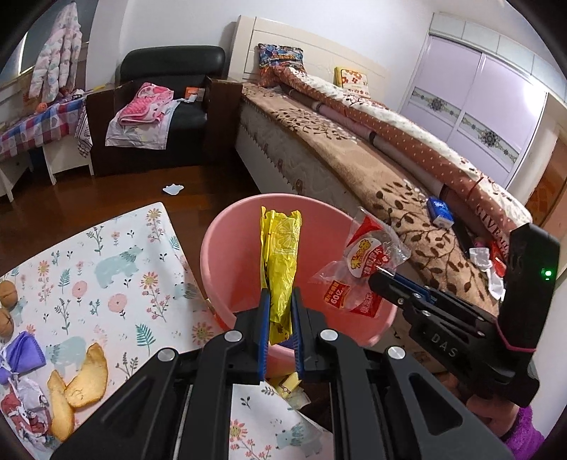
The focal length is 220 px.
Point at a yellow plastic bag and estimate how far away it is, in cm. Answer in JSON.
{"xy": [280, 255], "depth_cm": 13.4}
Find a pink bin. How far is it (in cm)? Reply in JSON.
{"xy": [219, 262], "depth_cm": 23.2}
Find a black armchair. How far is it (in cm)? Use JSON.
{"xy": [170, 70], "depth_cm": 103.2}
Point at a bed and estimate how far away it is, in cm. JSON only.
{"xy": [354, 162], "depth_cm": 53.9}
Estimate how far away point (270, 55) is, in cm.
121.5
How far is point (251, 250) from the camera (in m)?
0.319
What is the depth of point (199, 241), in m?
0.859
